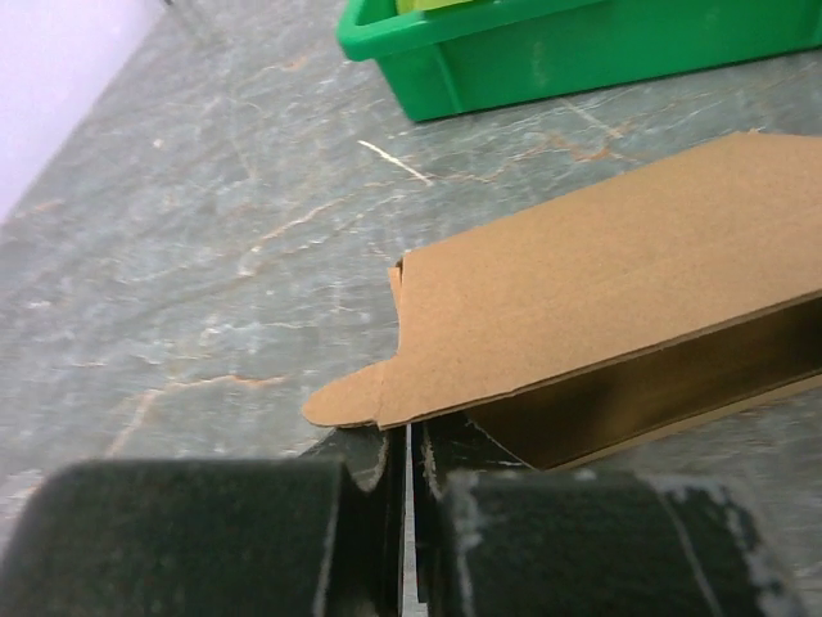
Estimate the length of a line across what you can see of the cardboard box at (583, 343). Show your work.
True size ≈ 8.2 cm
Opposite edges: (539, 206), (618, 448)
Size in the image = √((618 - 539)² + (448 - 206)²) = 255 px
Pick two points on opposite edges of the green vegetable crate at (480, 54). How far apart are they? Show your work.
True size ≈ 17.6 cm
Opposite edges: (352, 60), (748, 60)
Size in the image = 748 - 352 = 396 px
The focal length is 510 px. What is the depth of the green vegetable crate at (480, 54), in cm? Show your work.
Distance from the camera = focal length · true size / size in the image = 510 · 17.6 / 396 = 22.7 cm
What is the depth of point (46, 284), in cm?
33.9
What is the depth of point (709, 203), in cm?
12.4
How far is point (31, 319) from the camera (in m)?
0.323
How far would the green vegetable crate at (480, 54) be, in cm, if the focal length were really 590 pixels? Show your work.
Distance from the camera = focal length · true size / size in the image = 590 · 17.6 / 396 = 26.2 cm
